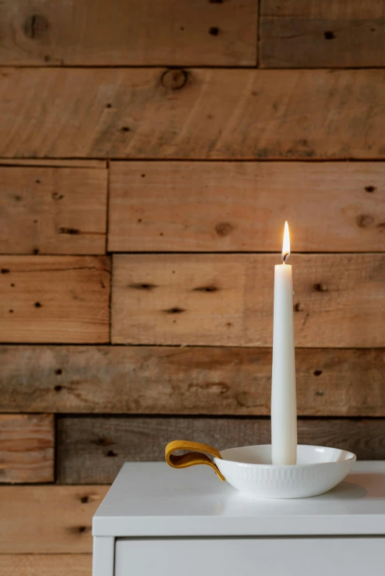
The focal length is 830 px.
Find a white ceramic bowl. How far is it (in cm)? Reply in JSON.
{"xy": [285, 478], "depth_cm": 81.4}
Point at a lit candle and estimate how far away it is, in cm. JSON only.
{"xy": [282, 367], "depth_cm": 84.6}
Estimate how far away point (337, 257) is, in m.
1.08
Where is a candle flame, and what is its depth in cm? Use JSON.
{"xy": [285, 243], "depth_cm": 88.1}
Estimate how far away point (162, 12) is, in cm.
109.6
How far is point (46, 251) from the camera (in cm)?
108.9
